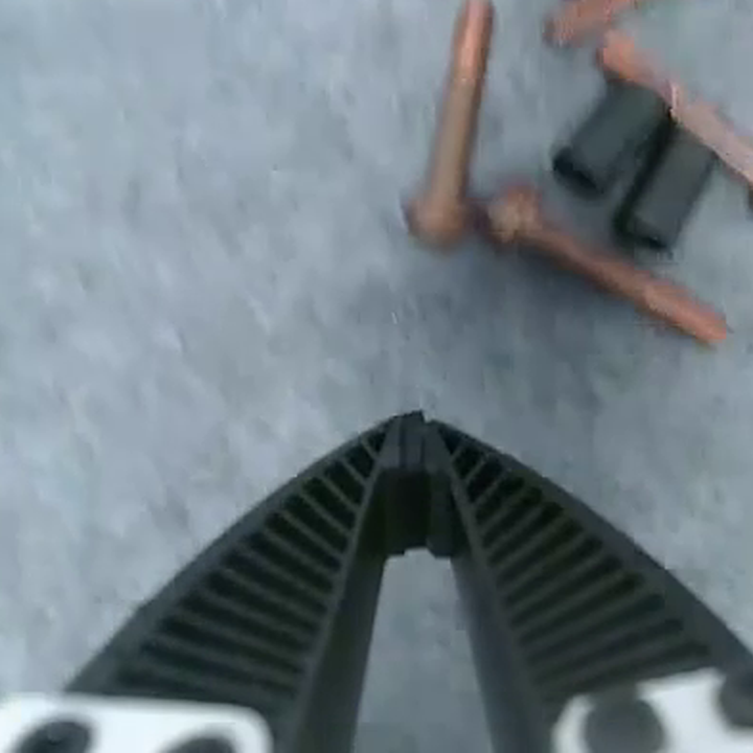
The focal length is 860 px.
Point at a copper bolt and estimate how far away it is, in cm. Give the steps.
Pixel: (516, 221)
Endpoints: (488, 202), (723, 319)
Span in the image = √((723 − 488)² + (319 − 202)²) = 263 px
Real span ≈ 7.3 cm
Depth = focal length × real span / span in the image = 860 × 7.3 / 263 = 23.9 cm
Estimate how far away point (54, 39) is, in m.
0.230
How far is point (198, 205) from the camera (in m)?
0.228
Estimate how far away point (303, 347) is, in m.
0.226
